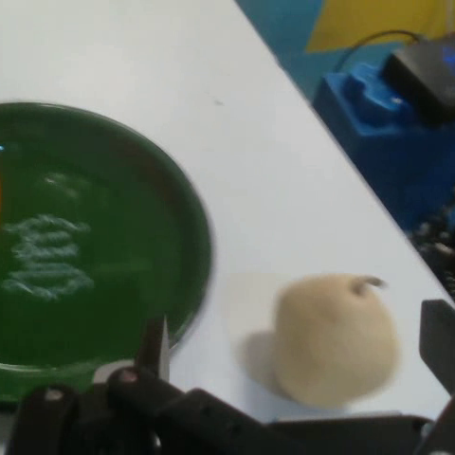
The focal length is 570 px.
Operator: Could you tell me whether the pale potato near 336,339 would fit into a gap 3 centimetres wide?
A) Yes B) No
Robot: B)
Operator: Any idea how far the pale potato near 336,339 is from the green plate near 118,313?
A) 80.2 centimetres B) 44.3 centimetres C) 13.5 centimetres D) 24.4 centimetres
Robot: C)
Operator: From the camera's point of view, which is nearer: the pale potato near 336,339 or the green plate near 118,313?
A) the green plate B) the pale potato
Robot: B)
